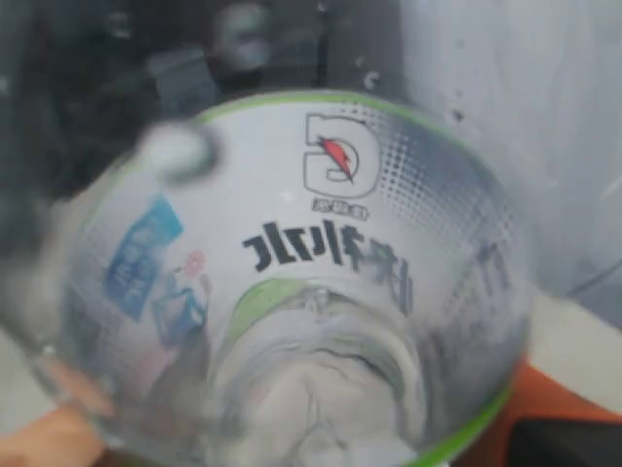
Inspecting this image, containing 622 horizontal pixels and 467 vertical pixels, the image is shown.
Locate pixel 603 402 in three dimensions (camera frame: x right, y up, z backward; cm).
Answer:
(29.0, -18.5, -47.7)

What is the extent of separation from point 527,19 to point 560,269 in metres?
0.336

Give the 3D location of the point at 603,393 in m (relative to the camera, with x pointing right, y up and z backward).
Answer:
(0.294, -0.180, -0.485)

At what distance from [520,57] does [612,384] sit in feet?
1.315

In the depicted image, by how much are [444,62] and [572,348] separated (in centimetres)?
44.6

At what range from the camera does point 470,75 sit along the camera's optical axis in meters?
0.710

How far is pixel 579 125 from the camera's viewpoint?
0.583m

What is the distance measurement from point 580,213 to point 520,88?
18.1cm

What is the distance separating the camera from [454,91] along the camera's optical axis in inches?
29.46

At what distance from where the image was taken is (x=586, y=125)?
0.576 m

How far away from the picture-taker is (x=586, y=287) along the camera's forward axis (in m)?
0.644

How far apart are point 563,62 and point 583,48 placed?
0.098 ft

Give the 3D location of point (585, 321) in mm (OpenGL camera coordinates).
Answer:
(323, -125, -567)

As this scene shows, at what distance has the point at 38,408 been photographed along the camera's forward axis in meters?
0.497

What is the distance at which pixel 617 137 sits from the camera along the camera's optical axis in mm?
547

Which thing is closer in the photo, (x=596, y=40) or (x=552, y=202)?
(x=596, y=40)

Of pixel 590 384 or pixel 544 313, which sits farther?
pixel 544 313

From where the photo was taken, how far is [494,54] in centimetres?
66.2

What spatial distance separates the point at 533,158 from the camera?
65.9cm

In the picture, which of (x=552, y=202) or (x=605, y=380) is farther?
(x=552, y=202)

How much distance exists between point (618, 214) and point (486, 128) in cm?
21.6
